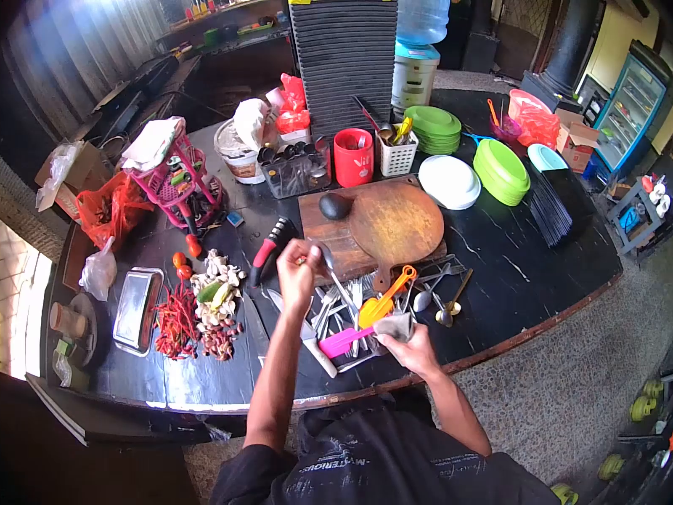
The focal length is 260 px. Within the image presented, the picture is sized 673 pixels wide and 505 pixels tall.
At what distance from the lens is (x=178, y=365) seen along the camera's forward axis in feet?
1.896

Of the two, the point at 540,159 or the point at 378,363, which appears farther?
the point at 540,159

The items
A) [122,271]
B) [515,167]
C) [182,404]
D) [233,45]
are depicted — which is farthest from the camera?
[233,45]

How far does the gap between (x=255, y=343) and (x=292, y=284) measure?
29.4 centimetres

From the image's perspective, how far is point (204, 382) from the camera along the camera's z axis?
22.07 inches

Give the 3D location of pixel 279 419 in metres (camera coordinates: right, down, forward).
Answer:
(-0.098, 0.286, 0.367)

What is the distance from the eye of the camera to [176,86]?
1.489 meters

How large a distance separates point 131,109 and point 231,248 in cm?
152.5

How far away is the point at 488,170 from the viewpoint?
0.734m

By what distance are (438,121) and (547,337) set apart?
1563 millimetres

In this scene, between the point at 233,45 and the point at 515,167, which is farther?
the point at 233,45

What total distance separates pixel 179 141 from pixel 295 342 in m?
0.575

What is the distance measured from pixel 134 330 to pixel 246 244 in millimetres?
477

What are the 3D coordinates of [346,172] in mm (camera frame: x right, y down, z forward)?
(30, -243, 758)

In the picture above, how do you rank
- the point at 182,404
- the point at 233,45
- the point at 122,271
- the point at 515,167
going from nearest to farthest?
the point at 182,404 → the point at 515,167 → the point at 122,271 → the point at 233,45

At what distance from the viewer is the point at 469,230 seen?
0.713 metres

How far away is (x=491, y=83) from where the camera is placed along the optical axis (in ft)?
8.100

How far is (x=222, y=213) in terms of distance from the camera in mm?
797

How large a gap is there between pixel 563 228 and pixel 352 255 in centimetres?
67.2

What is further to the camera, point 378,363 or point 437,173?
point 437,173

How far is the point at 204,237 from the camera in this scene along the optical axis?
2.492ft

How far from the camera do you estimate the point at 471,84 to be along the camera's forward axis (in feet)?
7.794

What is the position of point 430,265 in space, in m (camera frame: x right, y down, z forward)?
(0.256, 0.035, 0.670)
